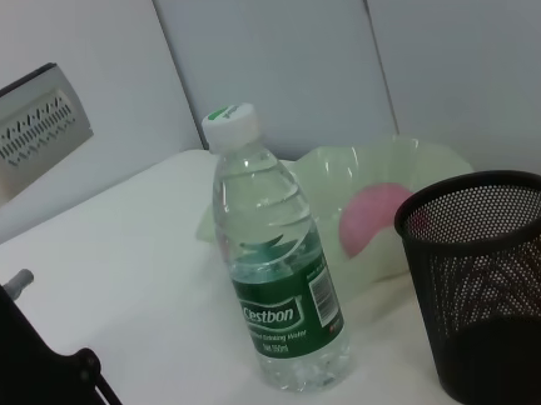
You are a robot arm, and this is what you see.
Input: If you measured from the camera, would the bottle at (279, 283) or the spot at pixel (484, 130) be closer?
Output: the bottle at (279, 283)
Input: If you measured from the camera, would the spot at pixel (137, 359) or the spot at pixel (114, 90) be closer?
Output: the spot at pixel (137, 359)
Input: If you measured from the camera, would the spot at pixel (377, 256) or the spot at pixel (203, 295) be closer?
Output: the spot at pixel (377, 256)
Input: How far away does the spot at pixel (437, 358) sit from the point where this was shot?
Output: 428 mm
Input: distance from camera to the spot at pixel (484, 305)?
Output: 386 mm
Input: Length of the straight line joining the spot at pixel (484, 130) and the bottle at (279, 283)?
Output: 291 mm
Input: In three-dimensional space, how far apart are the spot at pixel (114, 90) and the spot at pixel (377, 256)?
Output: 549 mm
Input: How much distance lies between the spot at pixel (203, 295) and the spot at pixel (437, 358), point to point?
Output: 249 mm
